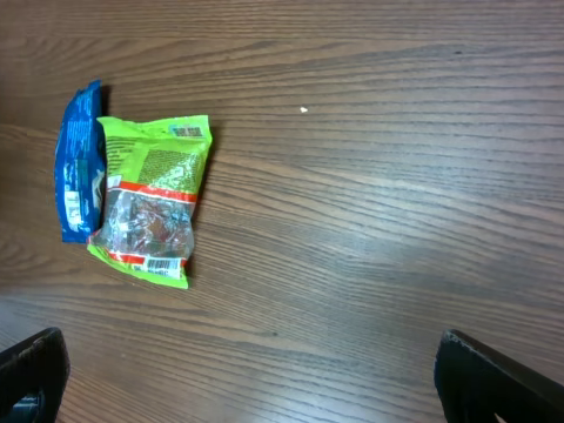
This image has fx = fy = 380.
Please report the distance between the lens and the surface at (519, 206). Tell me briefly.
The camera sees the surface at (519, 206) at a depth of 31.0 centimetres.
Please report the distance between the lens and the surface at (275, 133). Tell me briefly.
The camera sees the surface at (275, 133) at a depth of 37.7 centimetres.
Please report the distance between the lens and the surface at (69, 111). Tell me briefly.
The camera sees the surface at (69, 111) at a depth of 42.4 centimetres.
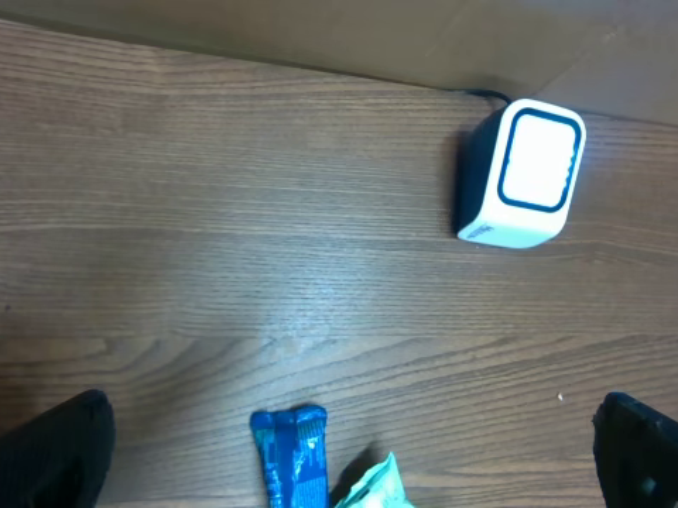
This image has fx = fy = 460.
Please report the distance between the lens and the surface at (271, 467). Tell me briefly.
The camera sees the surface at (271, 467) at a depth of 35.7 centimetres.
Please report the distance between the lens and the surface at (164, 460). Tell me briefly.
The camera sees the surface at (164, 460) at a depth of 36.0 centimetres.
Please report the distance between the lens and the surface at (319, 380). Tell me briefly.
The camera sees the surface at (319, 380) at a depth of 40.1 centimetres.
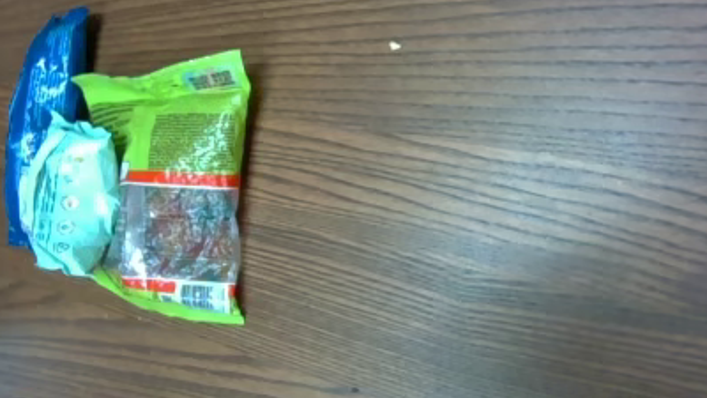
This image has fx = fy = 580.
Please report the distance between the lens and the surface at (22, 349). Tell me briefly.
The camera sees the surface at (22, 349) at a depth of 46.1 centimetres.
Please report the distance between the lens and the surface at (138, 108). Tell me briefly.
The camera sees the surface at (138, 108) at a depth of 39.2 centimetres.
Please report the distance between the lens and the surface at (101, 184). Tell me briefly.
The camera sees the surface at (101, 184) at a depth of 38.6 centimetres.
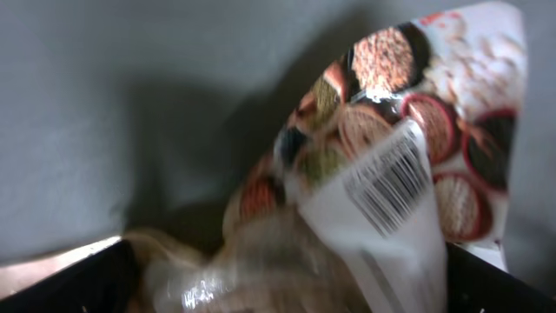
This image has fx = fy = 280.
Please report the distance between the lens and the surface at (279, 16). Tell me briefly.
The camera sees the surface at (279, 16) at a depth of 10.2 centimetres.
Please report the distance between the lens and the surface at (152, 29). Tell me briefly.
The camera sees the surface at (152, 29) at a depth of 9.5 centimetres.
Please report the distance between the lens and the surface at (451, 52). Tell me briefly.
The camera sees the surface at (451, 52) at a depth of 8.2 centimetres.
